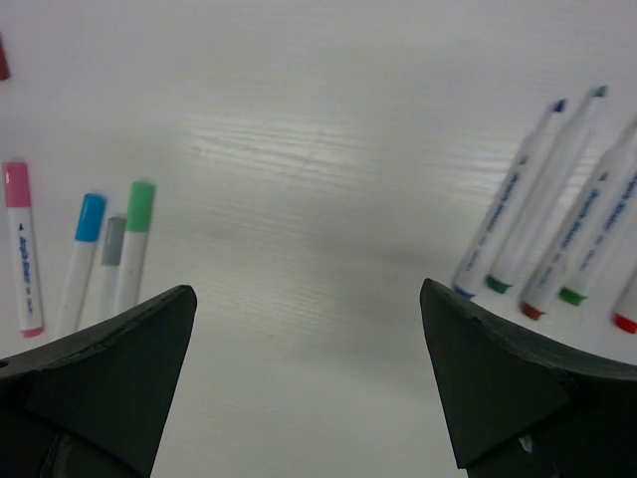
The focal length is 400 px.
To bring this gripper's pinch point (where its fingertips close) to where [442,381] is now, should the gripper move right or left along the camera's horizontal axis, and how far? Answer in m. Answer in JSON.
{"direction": "right", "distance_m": 0.044}

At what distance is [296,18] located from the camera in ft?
0.699

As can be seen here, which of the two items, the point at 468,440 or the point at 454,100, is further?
the point at 454,100

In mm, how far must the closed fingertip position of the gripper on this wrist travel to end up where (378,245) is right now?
85

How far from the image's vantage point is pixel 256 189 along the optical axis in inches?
9.11

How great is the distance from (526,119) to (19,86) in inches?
12.03

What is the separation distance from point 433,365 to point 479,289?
9.1cm

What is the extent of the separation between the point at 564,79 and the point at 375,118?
0.095 metres

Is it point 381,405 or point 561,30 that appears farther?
point 381,405

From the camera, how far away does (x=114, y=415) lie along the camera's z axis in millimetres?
92

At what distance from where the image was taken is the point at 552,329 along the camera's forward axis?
0.692ft

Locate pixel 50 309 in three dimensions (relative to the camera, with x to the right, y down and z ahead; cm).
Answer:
(-18.9, 4.7, 27.2)

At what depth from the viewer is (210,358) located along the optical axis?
25.3cm

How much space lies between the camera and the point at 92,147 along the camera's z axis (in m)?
0.247

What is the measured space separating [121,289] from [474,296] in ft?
0.719

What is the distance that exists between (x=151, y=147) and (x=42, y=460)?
203mm

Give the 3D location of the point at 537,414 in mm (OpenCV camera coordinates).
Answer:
(39, 31, 70)

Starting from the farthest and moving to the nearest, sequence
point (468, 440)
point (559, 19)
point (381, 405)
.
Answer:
1. point (381, 405)
2. point (559, 19)
3. point (468, 440)

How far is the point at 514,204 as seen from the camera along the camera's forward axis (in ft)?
0.668

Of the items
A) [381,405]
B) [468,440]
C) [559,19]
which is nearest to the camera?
[468,440]

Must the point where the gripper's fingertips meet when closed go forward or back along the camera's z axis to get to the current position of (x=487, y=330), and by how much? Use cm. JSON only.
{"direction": "back", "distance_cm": 5.4}

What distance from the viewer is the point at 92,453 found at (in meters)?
0.083

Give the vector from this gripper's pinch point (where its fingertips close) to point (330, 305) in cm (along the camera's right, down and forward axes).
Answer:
(1.1, 1.8, 8.4)

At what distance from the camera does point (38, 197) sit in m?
0.260

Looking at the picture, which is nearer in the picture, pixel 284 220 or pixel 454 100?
pixel 454 100

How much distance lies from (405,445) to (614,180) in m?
0.186

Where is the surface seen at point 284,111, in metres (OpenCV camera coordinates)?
(-0.020, -0.074, 0.222)
